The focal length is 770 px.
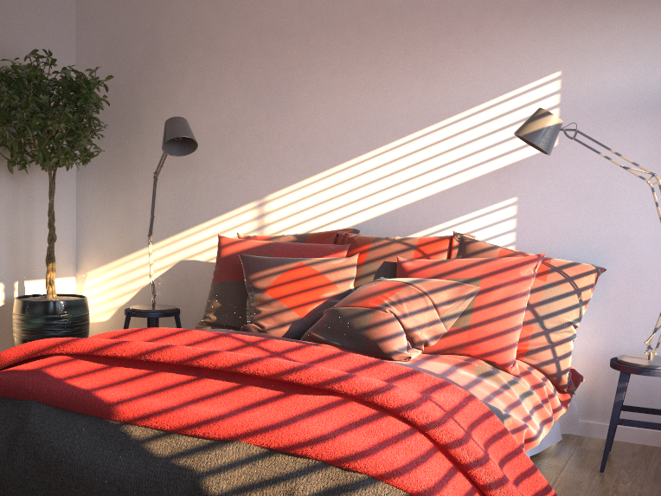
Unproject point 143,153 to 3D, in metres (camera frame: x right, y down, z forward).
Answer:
(-1.23, -0.62, 5.14)

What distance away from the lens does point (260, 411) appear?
89.4 inches

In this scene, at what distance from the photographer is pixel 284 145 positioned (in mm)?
4651

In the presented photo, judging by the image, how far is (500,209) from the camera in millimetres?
4059

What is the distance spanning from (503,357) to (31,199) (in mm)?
3347

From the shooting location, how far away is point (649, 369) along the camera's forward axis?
321cm

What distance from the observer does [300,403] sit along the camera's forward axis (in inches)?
89.5

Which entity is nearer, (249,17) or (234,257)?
(234,257)

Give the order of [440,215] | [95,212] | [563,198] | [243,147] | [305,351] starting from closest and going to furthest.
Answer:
[305,351]
[563,198]
[440,215]
[243,147]
[95,212]

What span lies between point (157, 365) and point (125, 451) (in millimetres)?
438

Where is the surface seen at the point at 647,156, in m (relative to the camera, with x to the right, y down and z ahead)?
(1.56, -0.45, 3.72)

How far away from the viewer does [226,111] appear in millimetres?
4833

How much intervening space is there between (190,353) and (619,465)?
2.09 meters

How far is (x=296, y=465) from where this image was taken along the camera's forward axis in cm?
207

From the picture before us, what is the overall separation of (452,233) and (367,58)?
43.7 inches

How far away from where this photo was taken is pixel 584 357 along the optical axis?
3.88 meters

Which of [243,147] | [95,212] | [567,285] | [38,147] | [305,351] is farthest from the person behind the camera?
[95,212]

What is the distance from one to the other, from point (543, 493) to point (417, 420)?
0.52m

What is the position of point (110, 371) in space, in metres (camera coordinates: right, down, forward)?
(-0.76, 0.43, 2.67)

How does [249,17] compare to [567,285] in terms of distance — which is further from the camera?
[249,17]

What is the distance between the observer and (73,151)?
4.69 metres

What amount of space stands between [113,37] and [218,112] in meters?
0.99

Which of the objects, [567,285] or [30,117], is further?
[30,117]
